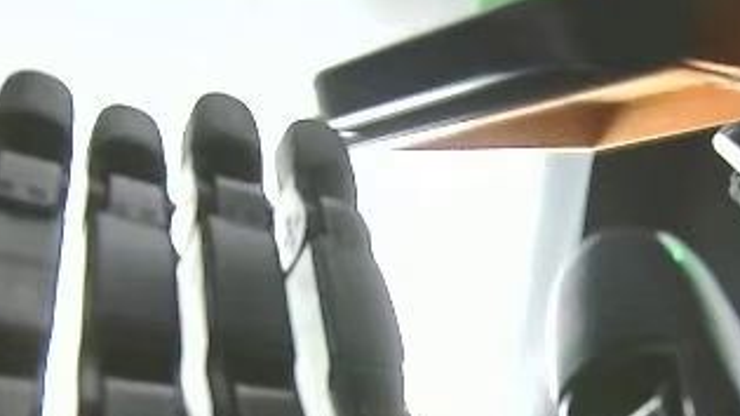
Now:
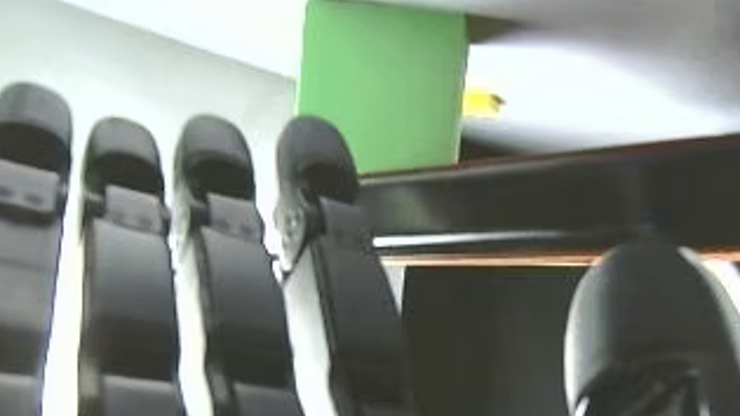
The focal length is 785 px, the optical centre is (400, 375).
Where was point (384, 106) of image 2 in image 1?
out of view
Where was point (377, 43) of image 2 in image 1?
out of view
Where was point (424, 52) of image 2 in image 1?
out of view
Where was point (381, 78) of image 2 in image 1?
out of view
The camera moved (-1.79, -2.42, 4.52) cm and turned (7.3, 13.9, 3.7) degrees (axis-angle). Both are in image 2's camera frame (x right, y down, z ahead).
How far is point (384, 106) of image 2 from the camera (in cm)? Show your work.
Same point in image 1: out of view, so can't triangulate
Depth by eye ≈ 30.6 cm
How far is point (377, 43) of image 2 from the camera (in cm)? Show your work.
Same point in image 1: out of view, so can't triangulate
Depth by eye ≈ 30.2 cm
